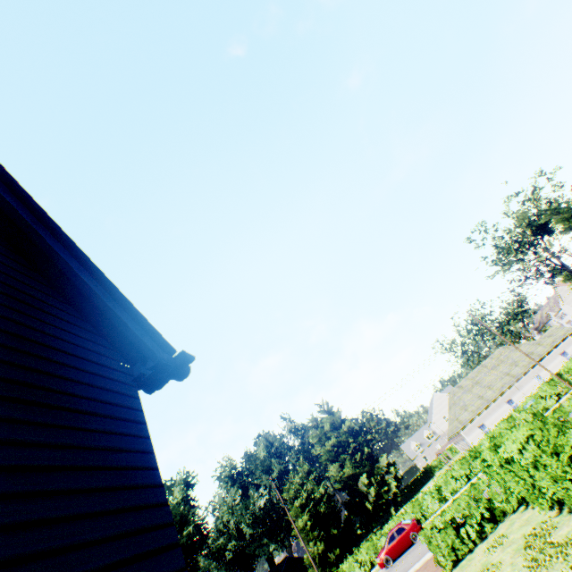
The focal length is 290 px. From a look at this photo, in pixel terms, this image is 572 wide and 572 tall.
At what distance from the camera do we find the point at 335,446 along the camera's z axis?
61.6m

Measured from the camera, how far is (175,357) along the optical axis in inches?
147

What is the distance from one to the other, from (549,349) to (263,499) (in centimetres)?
5759

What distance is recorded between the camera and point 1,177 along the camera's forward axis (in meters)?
3.09

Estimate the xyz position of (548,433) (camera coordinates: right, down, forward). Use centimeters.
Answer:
(967, 542, 1055)

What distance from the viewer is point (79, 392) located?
104 inches

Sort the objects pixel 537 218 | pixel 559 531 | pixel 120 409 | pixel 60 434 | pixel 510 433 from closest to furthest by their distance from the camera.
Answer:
1. pixel 60 434
2. pixel 120 409
3. pixel 559 531
4. pixel 510 433
5. pixel 537 218

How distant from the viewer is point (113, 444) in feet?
8.46

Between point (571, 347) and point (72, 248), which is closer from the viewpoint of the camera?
point (72, 248)

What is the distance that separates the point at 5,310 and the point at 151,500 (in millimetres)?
2129

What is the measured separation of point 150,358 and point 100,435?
1.06 meters

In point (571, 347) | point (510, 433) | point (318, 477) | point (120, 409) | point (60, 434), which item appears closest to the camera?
point (60, 434)

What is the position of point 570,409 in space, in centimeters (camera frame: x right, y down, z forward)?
(1581, 687, 1588)

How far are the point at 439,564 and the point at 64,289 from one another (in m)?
21.0

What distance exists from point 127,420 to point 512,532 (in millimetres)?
18508

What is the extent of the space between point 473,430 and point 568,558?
34.4 m

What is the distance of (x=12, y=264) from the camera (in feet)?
9.97

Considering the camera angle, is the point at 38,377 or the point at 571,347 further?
the point at 571,347

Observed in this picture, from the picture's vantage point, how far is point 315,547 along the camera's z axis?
37.7 meters

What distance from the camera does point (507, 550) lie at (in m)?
12.0

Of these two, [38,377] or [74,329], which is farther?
[74,329]

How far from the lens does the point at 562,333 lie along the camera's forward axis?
133 ft

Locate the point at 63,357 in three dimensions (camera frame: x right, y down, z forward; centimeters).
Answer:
(-215, 69, 277)
